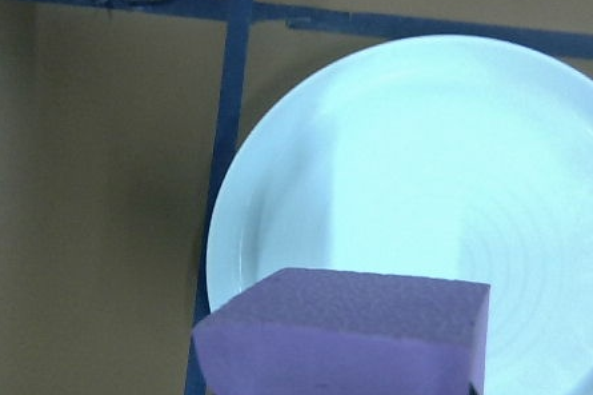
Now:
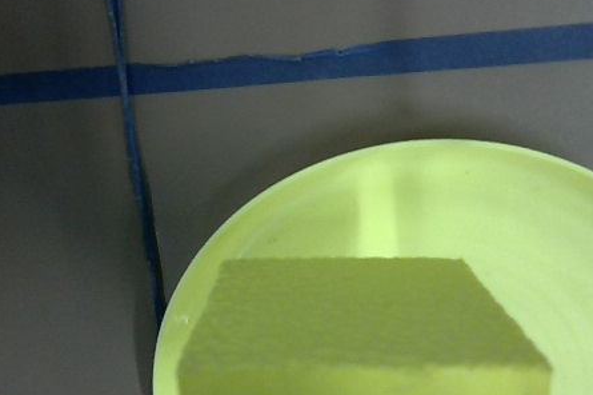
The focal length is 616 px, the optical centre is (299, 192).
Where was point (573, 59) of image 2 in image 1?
out of view
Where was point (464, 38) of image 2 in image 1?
out of view
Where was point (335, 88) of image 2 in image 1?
out of view
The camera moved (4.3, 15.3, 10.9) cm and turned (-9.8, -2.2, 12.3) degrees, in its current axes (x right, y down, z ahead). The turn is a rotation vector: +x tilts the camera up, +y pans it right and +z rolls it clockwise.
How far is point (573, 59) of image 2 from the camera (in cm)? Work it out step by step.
Match in image 1: out of view, so can't triangulate
Depth by eye ≈ 19.5 cm
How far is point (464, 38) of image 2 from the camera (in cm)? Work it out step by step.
Match in image 1: out of view, so can't triangulate
Depth by eye ≈ 19.2 cm
